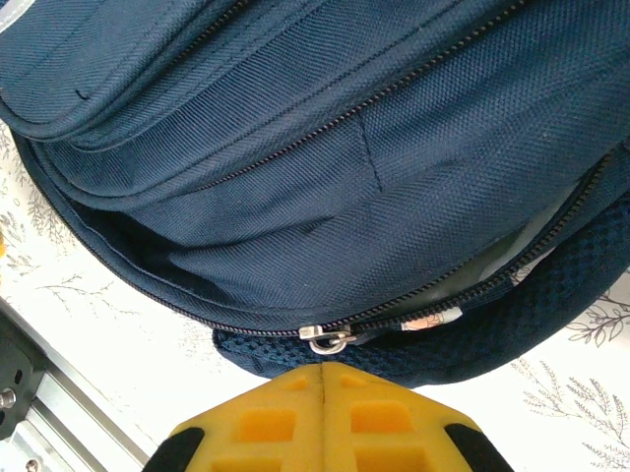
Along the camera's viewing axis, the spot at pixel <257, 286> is 4.6 in out.
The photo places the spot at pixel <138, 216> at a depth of 5.5 in.
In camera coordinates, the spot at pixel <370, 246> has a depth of 4.0 in.
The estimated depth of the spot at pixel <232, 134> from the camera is 4.0 in.
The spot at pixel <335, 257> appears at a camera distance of 4.2 in.
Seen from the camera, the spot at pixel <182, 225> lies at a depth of 4.9 in.
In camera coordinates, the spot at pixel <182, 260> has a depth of 5.1 in.
